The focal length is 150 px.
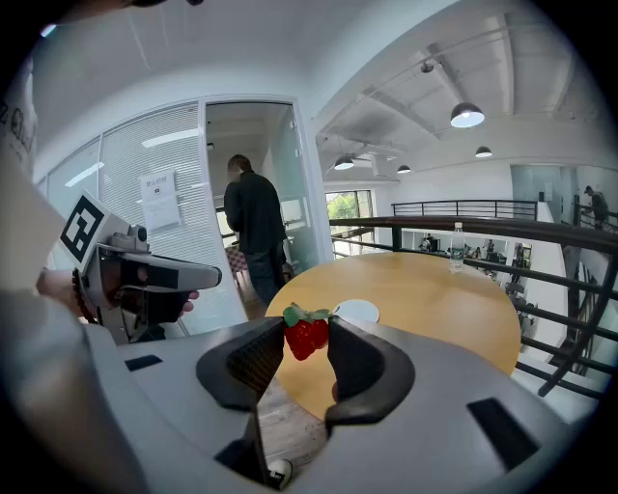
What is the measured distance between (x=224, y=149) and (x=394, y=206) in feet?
23.730

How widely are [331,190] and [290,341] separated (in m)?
6.163

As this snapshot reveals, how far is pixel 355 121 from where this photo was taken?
3302 millimetres

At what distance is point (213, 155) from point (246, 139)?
1086 millimetres

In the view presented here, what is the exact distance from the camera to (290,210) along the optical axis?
6.563ft

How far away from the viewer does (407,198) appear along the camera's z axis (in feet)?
18.725

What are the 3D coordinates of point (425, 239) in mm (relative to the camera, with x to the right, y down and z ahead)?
(4922, -201, 5192)

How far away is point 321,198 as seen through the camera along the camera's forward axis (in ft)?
4.826

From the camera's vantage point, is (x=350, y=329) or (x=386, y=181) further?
(x=386, y=181)

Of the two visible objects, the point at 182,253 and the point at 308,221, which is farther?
the point at 308,221

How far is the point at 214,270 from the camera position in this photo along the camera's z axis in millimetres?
150

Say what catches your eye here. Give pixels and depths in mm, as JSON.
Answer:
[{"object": "red strawberry", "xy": [305, 334], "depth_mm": 99}]

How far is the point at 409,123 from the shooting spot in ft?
10.732

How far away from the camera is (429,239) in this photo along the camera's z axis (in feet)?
16.779

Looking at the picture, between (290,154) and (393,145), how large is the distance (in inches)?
218.08

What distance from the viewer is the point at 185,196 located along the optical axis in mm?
966

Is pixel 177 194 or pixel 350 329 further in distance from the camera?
pixel 177 194

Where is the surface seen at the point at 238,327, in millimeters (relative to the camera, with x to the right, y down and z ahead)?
(-43, 51, 78)
